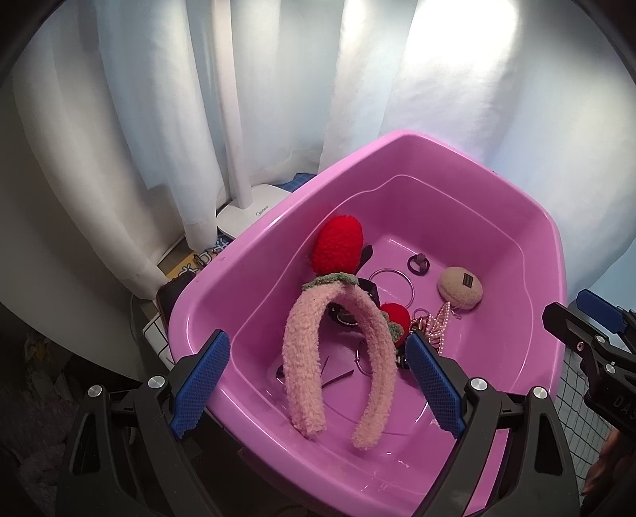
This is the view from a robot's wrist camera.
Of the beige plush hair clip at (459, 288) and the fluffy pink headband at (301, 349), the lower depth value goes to the fluffy pink headband.
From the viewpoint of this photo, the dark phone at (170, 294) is 33.0 cm away.
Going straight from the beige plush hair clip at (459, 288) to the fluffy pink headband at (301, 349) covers 26.4 cm.
